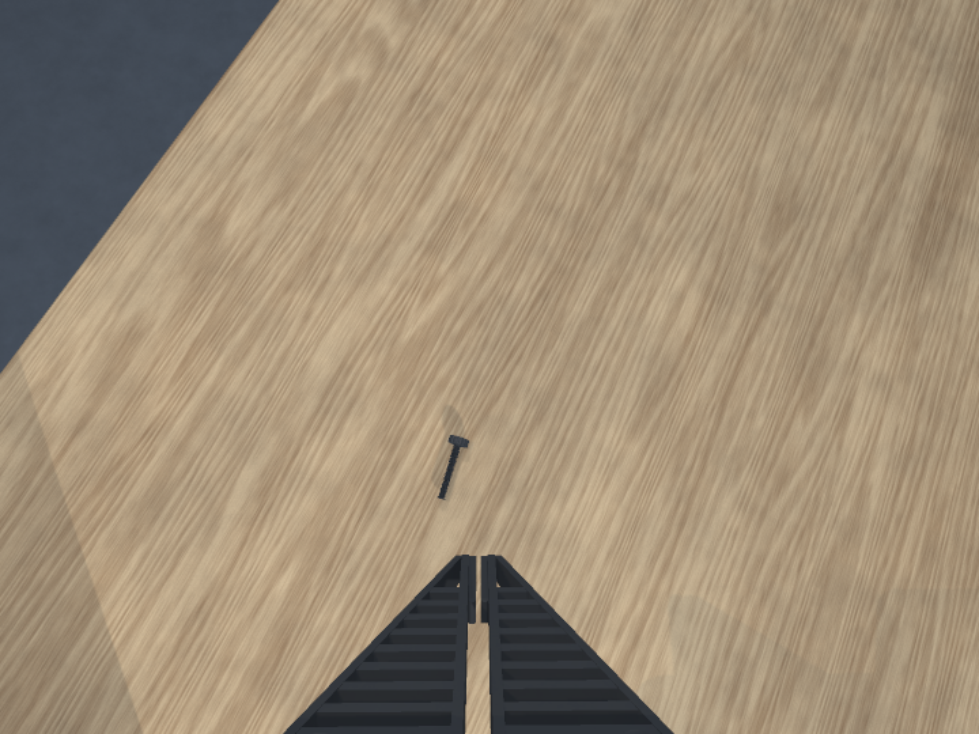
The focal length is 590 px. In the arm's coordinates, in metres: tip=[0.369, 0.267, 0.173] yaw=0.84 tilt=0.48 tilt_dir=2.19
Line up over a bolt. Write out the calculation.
Bolt: pixel (453, 460)
Spot straight below the gripper: (436, 525)
Offset right in the image ≈ 0.009 m
Offset up in the image ≈ 0.038 m
Image right, in the arm's axes = (cos(yaw), sin(yaw)) = (cos(0.84), sin(0.84)) = (0.667, 0.745)
Image up, in the arm's axes = (-sin(yaw), cos(yaw)) = (-0.745, 0.667)
Move = offset right × image right + offset up × image up = 0.009 × (0.667, 0.745) + 0.038 × (-0.745, 0.667) = (-0.022, 0.032) m
New position = tip + move = (0.369, 0.267) + (-0.022, 0.032) = (0.347, 0.299) m
Length of the move = √((-0.022)² + 0.032²) = 0.039 m
Lined up to begin with (within 0.02 m)? 0.039 ≥ 0.02, so no
